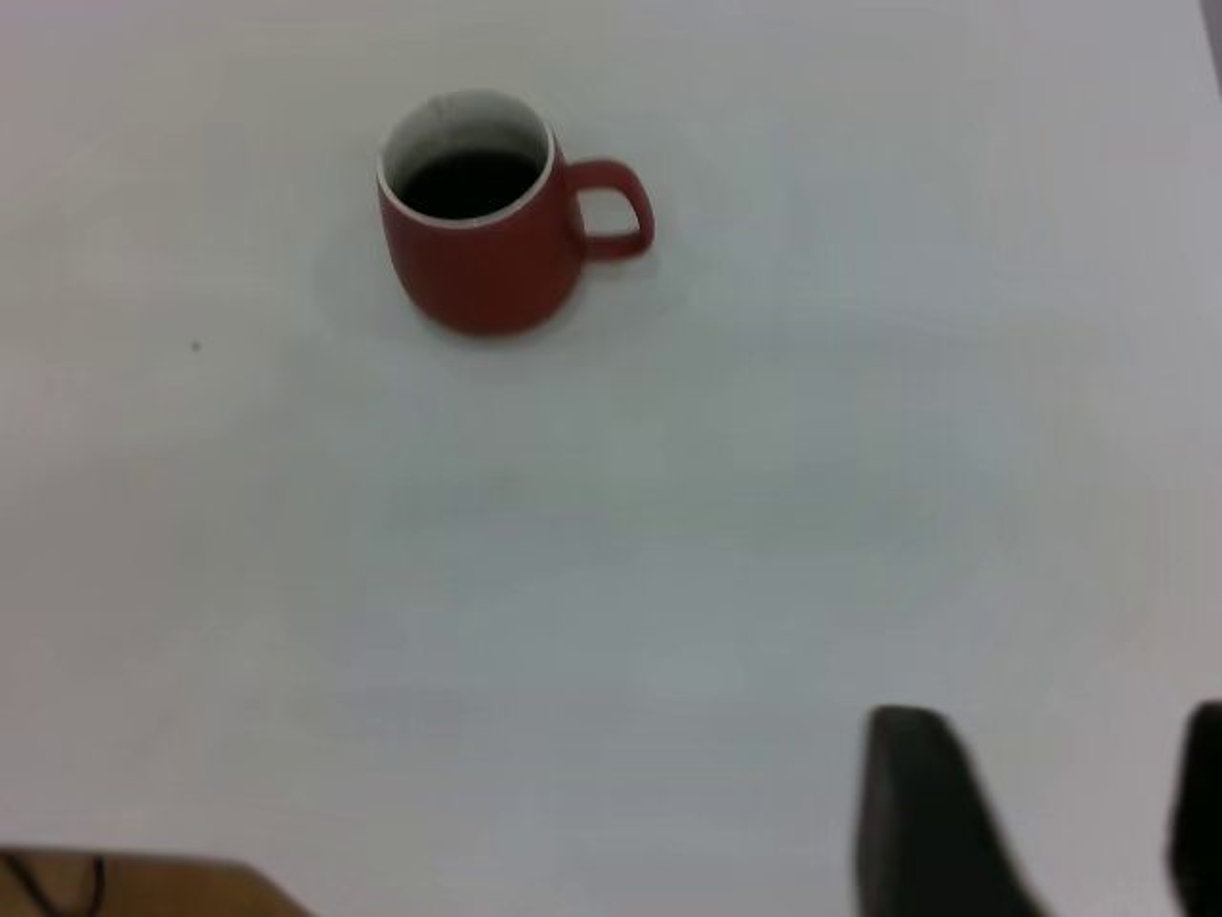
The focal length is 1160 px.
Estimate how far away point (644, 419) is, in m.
0.56
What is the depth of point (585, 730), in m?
0.49
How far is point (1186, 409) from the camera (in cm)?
55.0
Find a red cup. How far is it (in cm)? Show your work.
Location: (478, 260)
Endpoints: (429, 100), (566, 300)
Apparent size = √((566 - 429)² + (300 - 100)²) = 242 px
Physical size ≈ 11.2 cm
Depth = focal length · physical size / apparent size = 1160 · 11.2 / 242 = 53.7 cm
